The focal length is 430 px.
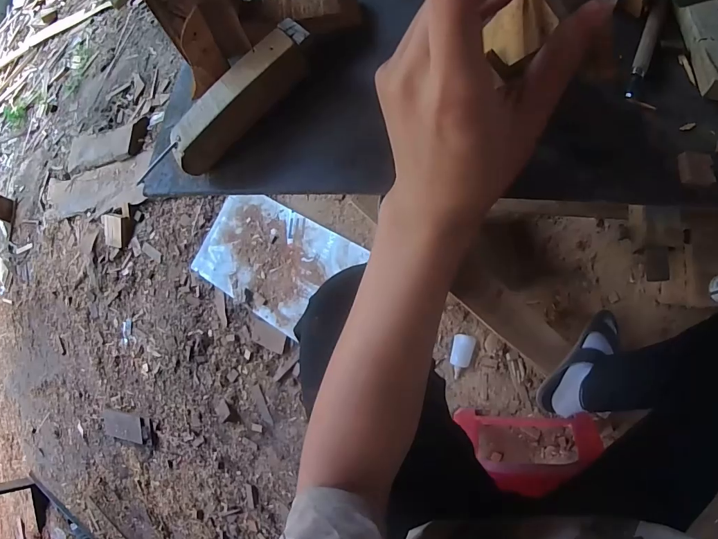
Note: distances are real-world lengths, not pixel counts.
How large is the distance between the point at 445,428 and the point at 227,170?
329mm

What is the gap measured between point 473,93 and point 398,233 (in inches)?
3.98

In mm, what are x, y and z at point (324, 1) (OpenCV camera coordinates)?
(-38, -204, 284)

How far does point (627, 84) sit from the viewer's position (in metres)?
0.23

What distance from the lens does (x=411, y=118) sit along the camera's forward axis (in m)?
0.17

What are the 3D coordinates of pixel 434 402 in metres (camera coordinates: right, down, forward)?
(0.073, 0.137, 0.419)

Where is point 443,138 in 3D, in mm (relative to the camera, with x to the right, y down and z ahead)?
(33, -53, 166)

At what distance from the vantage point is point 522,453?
946mm

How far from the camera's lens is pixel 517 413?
96.7cm

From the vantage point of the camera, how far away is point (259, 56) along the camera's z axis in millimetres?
276

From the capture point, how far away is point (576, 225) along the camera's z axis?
0.96 metres

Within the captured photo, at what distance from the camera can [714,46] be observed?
0.633 ft

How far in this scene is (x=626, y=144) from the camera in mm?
221

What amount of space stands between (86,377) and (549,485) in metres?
1.66

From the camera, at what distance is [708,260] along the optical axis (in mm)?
724
